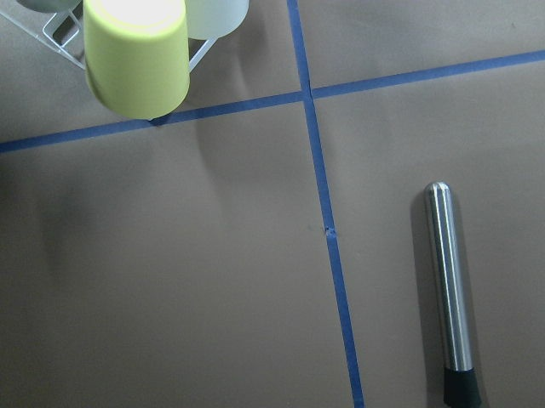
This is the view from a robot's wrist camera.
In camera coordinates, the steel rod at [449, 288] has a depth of 36.7cm.
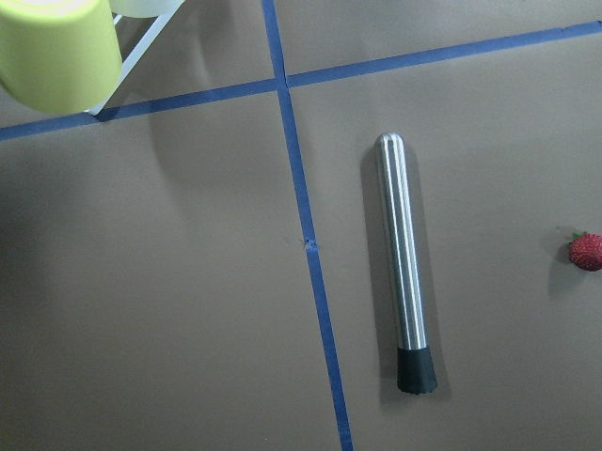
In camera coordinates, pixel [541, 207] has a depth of 36.4cm.
